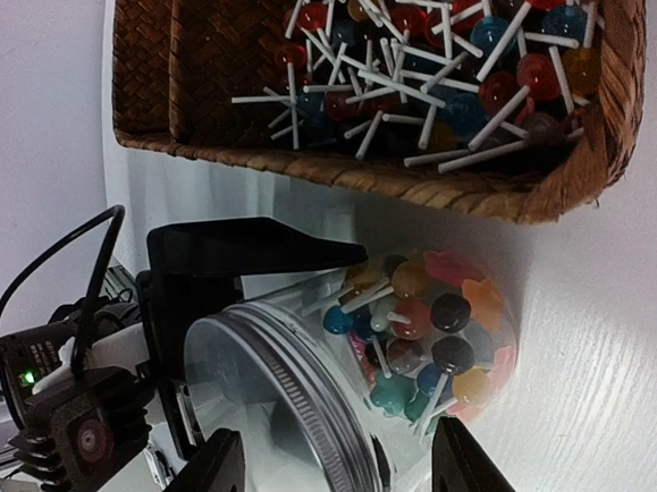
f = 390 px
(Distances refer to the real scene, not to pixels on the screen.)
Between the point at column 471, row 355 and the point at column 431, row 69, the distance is 10.1 cm.
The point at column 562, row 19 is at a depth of 8.4 cm.
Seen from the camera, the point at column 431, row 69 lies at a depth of 12.7 cm.
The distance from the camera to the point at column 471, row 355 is 12.5 cm.
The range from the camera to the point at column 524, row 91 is 9.4 cm.
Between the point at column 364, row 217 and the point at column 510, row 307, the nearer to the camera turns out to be the point at column 510, row 307.
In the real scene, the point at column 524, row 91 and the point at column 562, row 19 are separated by 2.6 cm, point to point.
